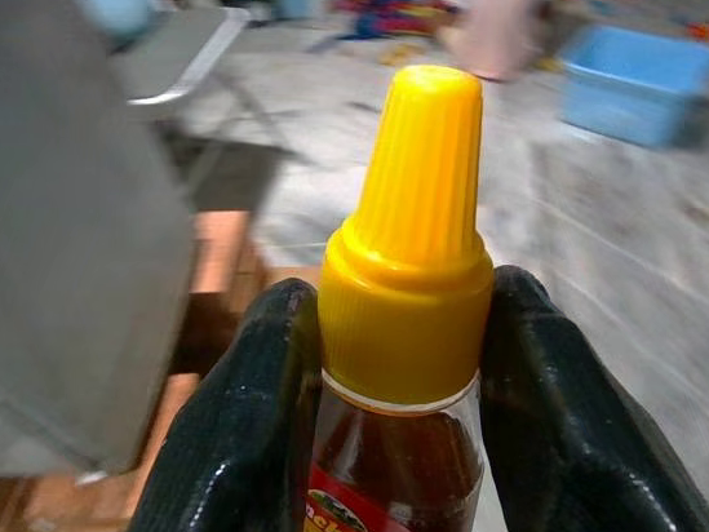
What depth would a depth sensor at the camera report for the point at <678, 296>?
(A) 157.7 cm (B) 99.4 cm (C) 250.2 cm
(B) 99.4 cm
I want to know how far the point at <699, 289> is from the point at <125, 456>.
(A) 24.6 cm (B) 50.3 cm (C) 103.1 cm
(C) 103.1 cm
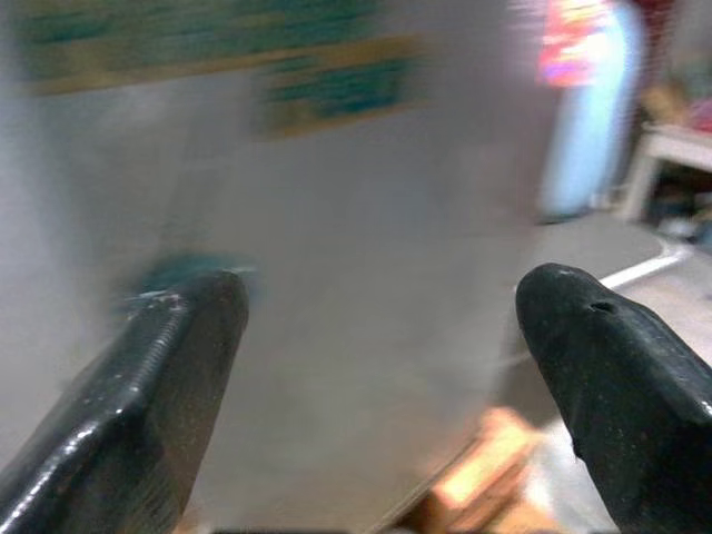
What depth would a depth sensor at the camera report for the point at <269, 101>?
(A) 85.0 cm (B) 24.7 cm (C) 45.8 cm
(B) 24.7 cm
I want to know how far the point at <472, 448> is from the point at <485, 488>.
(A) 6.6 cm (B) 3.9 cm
(A) 6.6 cm
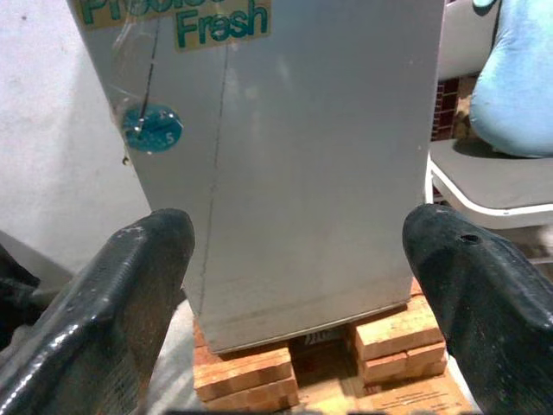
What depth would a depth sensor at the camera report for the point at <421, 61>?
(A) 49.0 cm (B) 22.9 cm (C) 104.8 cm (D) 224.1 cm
(A) 49.0 cm
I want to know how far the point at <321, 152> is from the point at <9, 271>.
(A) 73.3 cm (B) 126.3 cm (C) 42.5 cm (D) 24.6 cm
(A) 73.3 cm
